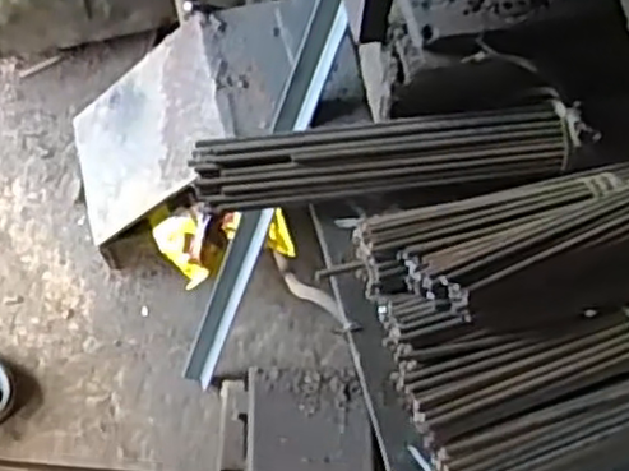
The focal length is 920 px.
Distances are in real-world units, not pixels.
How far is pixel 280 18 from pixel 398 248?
1.161ft

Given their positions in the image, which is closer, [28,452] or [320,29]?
[320,29]

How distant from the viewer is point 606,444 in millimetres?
572

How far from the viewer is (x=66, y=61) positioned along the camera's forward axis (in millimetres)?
1136

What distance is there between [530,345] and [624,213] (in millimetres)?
105

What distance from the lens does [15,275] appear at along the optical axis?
1035 millimetres

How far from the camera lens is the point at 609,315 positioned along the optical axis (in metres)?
0.60

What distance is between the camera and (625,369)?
0.59m

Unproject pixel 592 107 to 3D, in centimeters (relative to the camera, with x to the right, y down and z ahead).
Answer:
(19.8, -9.1, 66.0)

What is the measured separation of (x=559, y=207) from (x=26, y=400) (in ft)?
2.08

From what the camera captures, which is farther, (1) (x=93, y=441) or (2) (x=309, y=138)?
(1) (x=93, y=441)

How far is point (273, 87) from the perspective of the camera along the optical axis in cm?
85.9

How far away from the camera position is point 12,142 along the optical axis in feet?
3.60

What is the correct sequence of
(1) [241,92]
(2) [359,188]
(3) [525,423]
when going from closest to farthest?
(3) [525,423], (2) [359,188], (1) [241,92]

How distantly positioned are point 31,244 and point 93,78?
0.23 m

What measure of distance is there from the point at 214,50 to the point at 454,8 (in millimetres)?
313

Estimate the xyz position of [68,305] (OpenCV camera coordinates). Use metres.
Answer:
(-0.275, 0.078, 1.025)

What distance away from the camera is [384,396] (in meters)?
0.60

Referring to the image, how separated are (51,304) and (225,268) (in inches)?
8.16

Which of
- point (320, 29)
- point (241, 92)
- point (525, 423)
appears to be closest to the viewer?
point (525, 423)

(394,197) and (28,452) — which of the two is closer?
(394,197)

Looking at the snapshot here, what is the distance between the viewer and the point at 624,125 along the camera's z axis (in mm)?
658

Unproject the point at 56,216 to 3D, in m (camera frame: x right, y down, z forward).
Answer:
(-0.297, -0.022, 1.063)
